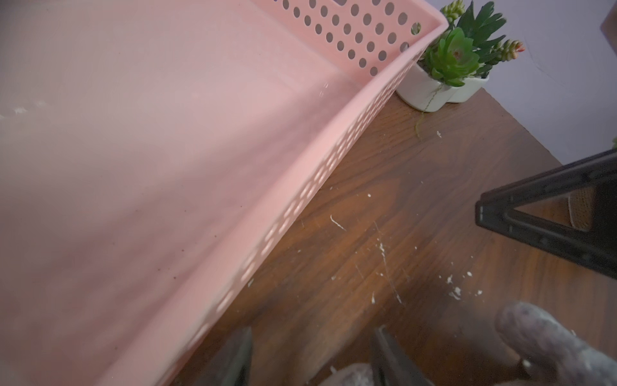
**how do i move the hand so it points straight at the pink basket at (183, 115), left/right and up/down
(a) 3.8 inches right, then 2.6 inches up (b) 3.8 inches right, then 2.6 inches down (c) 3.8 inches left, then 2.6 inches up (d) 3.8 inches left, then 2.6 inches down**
c

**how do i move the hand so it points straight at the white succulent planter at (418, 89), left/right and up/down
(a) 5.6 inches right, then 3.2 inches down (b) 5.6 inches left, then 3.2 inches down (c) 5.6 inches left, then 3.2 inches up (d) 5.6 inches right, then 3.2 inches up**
d

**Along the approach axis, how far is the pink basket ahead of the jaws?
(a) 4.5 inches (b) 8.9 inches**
a

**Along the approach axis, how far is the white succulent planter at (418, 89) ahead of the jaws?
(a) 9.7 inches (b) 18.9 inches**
a

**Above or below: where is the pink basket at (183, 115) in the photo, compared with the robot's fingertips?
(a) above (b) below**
a

